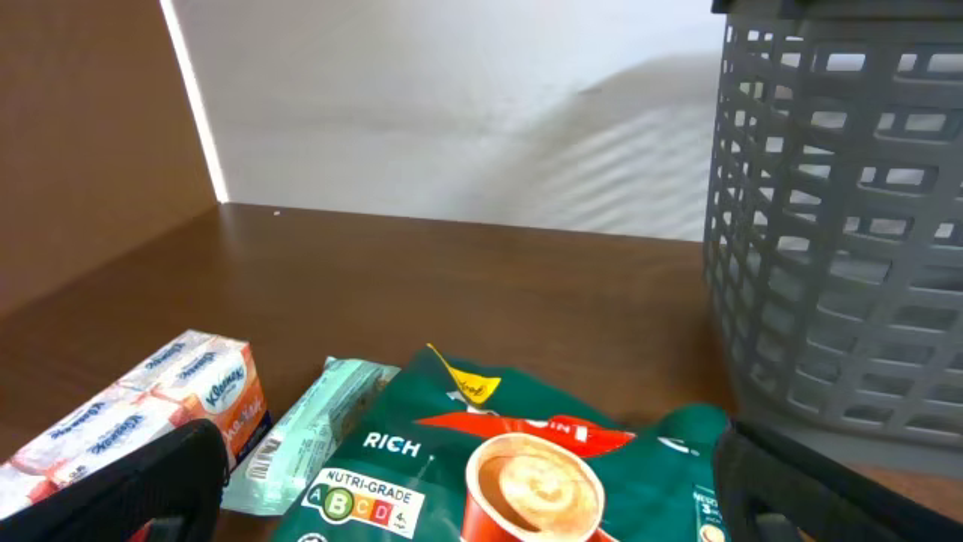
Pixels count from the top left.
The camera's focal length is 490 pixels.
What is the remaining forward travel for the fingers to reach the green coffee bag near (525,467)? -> 0.079 metres
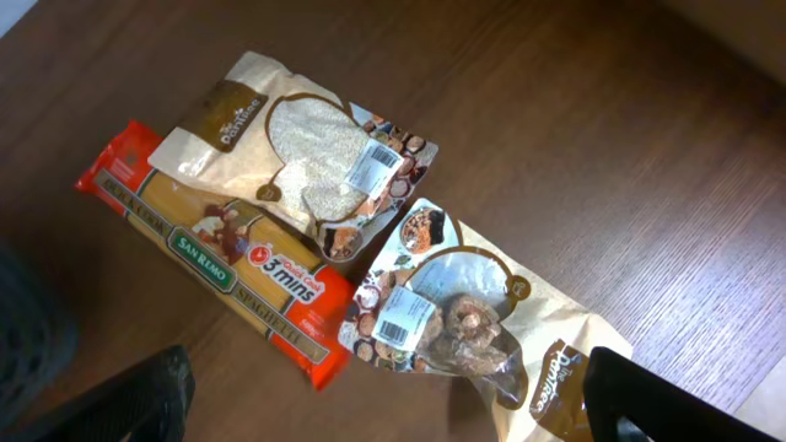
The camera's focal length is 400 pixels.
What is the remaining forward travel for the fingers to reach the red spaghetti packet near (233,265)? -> 0.233 metres
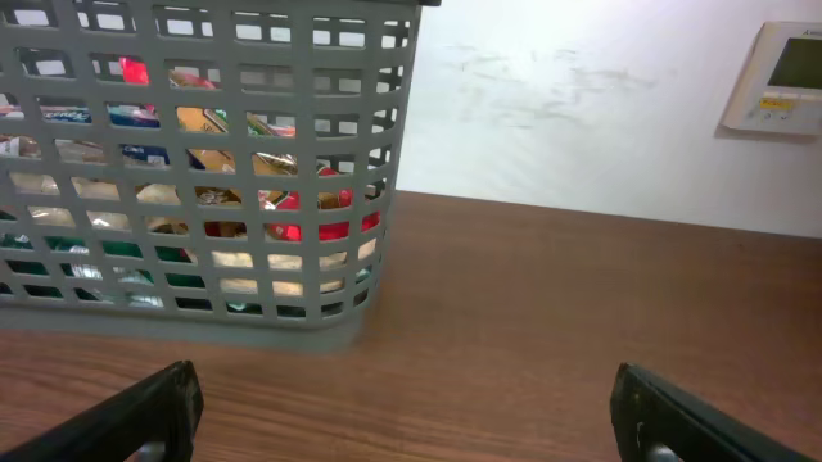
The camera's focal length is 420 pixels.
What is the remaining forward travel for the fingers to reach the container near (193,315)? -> 0.177 metres
